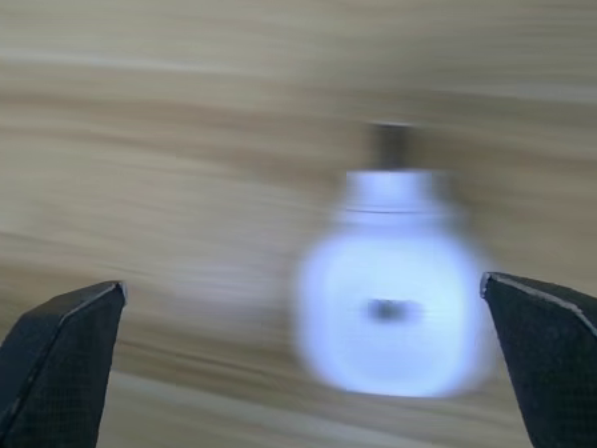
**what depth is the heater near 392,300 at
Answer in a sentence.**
Looking through the camera, the heater near 392,300 is about 13.6cm away.

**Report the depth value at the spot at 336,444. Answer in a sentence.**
The camera sees the spot at 336,444 at a depth of 19.3cm.

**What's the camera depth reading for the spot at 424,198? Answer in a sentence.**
The distance from the camera to the spot at 424,198 comes out to 13.5cm.

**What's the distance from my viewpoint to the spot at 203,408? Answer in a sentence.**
The spot at 203,408 lies at roughly 20.1cm from the camera.

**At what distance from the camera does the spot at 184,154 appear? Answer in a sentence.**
From the lens, the spot at 184,154 is about 18.5cm away.

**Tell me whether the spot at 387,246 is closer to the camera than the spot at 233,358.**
Yes.

